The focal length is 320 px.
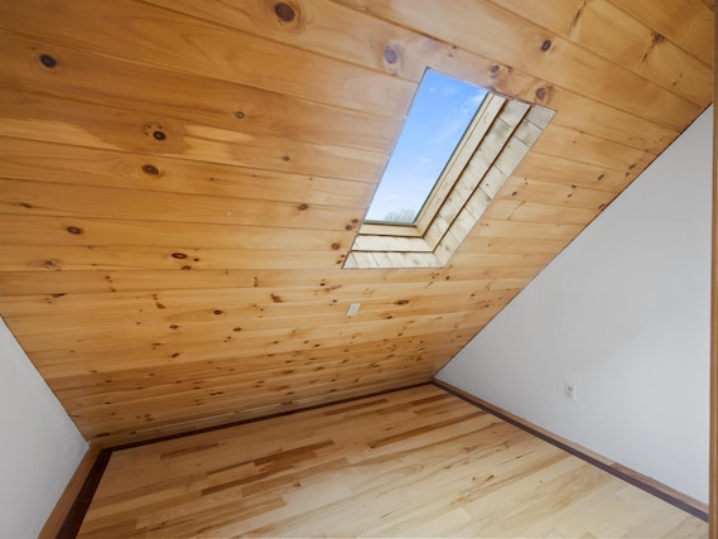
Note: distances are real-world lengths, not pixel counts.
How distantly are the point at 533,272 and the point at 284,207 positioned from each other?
5.69 feet

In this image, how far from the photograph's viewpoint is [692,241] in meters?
1.51

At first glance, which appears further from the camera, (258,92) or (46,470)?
(46,470)

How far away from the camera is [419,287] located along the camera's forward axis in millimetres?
1795

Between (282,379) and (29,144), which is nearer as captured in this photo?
(29,144)

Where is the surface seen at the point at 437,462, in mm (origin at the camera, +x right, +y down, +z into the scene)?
(463, 1157, 1963)

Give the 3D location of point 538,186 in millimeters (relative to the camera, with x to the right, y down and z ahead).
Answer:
(756, -354, 1414)

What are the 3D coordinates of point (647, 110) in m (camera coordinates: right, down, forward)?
(1.08, -0.60, 1.27)

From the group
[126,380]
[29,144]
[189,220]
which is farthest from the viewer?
[126,380]

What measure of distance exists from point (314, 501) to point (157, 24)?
1.96m

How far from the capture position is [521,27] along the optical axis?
86cm

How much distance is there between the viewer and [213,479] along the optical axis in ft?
5.72

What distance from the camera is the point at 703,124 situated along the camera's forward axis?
1.42 meters

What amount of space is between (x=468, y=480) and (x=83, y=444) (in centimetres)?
221

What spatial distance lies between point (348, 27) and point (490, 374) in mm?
2554

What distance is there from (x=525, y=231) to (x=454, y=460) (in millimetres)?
1405

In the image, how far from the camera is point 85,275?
41.4 inches

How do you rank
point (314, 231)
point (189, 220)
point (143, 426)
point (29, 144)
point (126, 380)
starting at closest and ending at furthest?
point (29, 144) < point (189, 220) < point (314, 231) < point (126, 380) < point (143, 426)

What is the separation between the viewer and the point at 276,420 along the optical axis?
7.67 ft

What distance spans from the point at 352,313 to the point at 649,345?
4.91 ft

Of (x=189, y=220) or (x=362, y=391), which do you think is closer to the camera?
(x=189, y=220)

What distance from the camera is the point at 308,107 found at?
33.9 inches

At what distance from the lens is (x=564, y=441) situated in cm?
213
